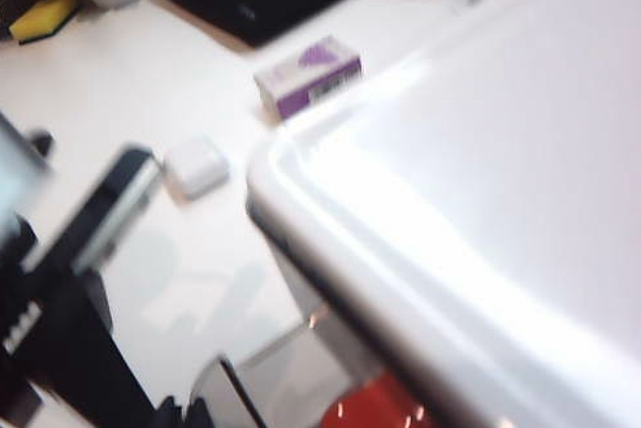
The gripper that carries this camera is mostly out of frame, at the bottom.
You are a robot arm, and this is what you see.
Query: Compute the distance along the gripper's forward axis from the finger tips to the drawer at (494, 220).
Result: 3.0 centimeters.
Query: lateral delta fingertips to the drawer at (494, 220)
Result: Right by 5.5 centimeters.
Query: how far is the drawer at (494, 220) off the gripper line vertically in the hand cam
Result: Up by 2.0 centimeters.
